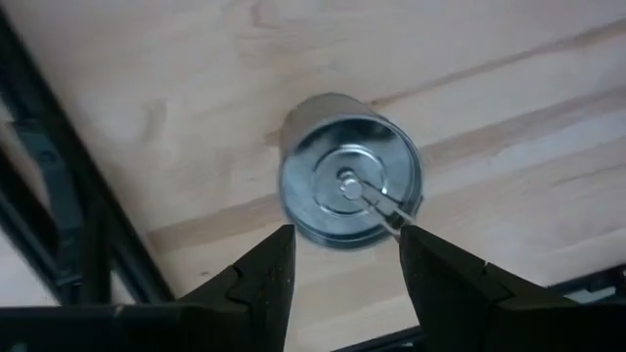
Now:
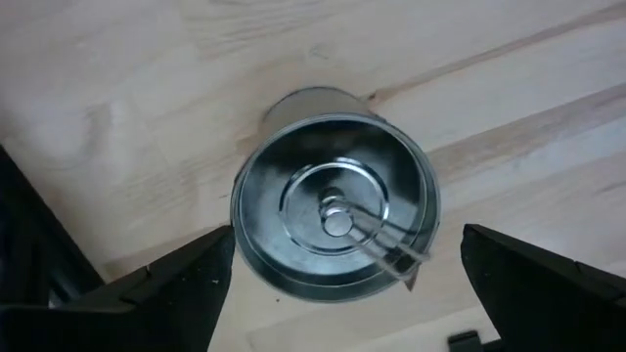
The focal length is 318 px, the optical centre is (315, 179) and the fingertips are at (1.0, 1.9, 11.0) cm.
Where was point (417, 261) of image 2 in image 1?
[406, 221]
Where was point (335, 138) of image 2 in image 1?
[351, 131]
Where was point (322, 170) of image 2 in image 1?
[340, 154]
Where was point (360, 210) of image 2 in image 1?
[367, 184]
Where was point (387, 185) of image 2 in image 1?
[387, 166]
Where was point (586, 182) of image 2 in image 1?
[543, 176]
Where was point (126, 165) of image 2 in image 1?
[175, 151]
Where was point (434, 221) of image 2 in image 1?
[418, 195]
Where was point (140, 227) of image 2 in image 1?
[182, 202]
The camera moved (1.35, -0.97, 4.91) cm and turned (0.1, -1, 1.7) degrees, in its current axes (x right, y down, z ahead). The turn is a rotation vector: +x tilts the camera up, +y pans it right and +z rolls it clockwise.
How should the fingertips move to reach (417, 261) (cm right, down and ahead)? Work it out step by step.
Match in image 1: (406, 221)
Lens distortion: small
Corrected for the turn = (406, 221) rotated by (-0.1, 1, -1.7) degrees = (413, 219)
Disparity in y = 219 − 261 = -42 px
Pixels from centre = 219 − 179 = 40 px
Depth = (focal length × move down − pixels from centre × move ahead) ÷ disparity = (318 × (-0.97) − 40 × 4.91) ÷ (-42) = (-308.46 − 196.4) ÷ (-42) = -504.86 ÷ (-42) = 12.0 cm
Right of the camera = (x − centre x) × depth ÷ focal length = (417 − 315) × 12.0 ÷ 318 = 3.8 cm
Down from the camera = (y − centre y) × depth ÷ focal length = (261 − 179) × 12.0 ÷ 318 = 3.1 cm
Offset = (right, down, depth) − fingertips = (3.8, 3.1, 12.0) − (1.0, 1.9, 11.0) = (2.8, 1.2, 1.0) cm
If I closed now, would that point be between the fingertips? maybe
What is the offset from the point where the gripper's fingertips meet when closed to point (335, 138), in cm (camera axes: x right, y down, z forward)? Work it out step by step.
Match in image 1: (351, 131)
Lens distortion: small, but the point shifts too little to triangulate reliably
Estimated depth ≈ 10.8 cm
Right of the camera = (x − centre x) × depth ÷ focal length = (335 − 315) × 10.8 ÷ 318 = 0.7 cm
Down from the camera = (y − centre y) × depth ÷ focal length = (138 − 179) × 10.8 ÷ 318 = -1.4 cm
Offset = (right, down, depth) − fingertips = (0.7, -1.4, 10.8) − (1.0, 1.9, 11.0) = (-0.3, -3.3, -0.2) cm
If I closed now, would that point be between the fingertips? no
